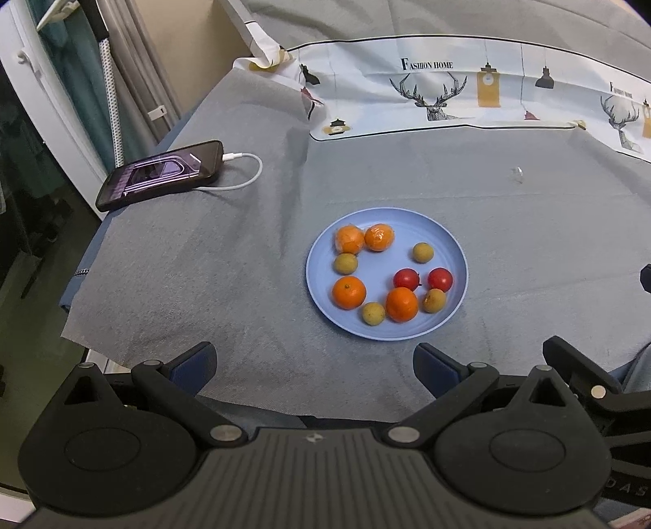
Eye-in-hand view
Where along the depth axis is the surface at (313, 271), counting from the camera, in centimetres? The surface at (313, 271) sits about 37.5 centimetres away.
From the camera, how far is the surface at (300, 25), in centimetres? About 50.7 centimetres from the camera.
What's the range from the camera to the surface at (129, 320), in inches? Its depth is about 8.3 inches.
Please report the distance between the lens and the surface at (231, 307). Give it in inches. The camera is 10.8 inches from the surface at (231, 307).
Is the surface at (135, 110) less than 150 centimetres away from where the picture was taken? yes
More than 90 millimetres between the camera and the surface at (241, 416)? yes
